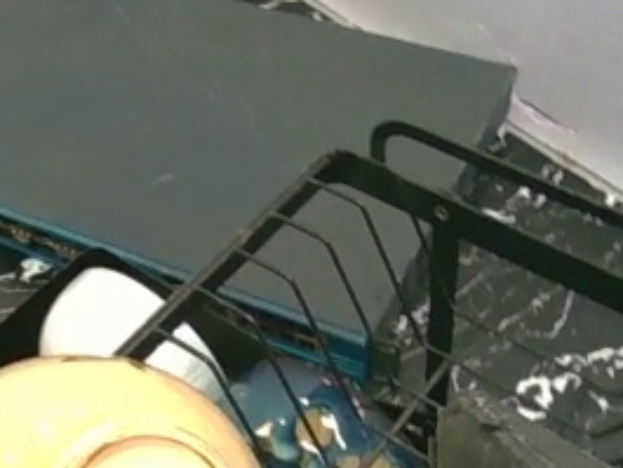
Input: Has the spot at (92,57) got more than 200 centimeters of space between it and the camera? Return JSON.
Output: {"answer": false}
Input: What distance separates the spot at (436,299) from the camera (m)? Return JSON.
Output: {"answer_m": 0.443}
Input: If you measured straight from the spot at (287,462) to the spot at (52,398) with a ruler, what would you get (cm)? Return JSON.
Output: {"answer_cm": 20.8}
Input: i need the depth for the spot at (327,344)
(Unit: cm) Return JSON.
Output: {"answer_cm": 63.3}
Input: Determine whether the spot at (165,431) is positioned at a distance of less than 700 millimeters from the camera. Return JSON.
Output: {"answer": true}
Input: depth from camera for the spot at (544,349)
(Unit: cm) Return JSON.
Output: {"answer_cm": 66.7}
